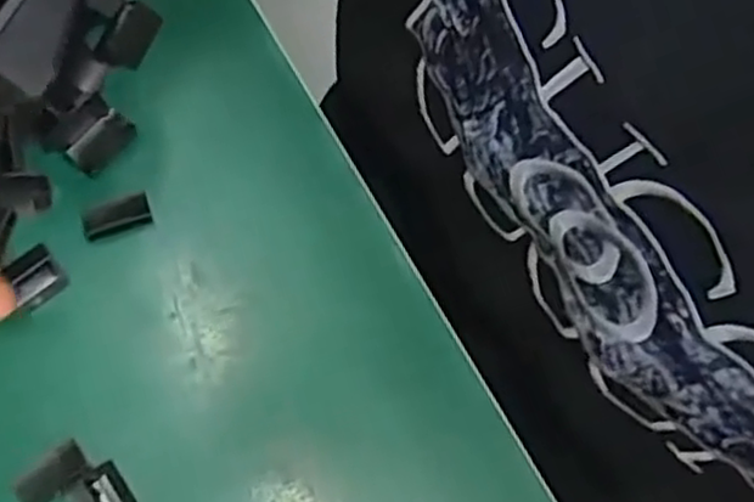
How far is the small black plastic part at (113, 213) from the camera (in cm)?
38.7
